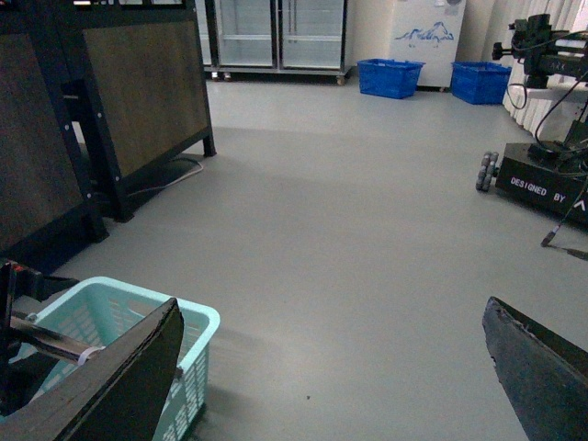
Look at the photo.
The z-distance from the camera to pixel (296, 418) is 64.0 centimeters.
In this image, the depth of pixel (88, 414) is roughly 6.3 centimeters.
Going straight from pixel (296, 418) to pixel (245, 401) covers 9.9 centimeters.
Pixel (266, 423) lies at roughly 63.3 centimeters from the camera.
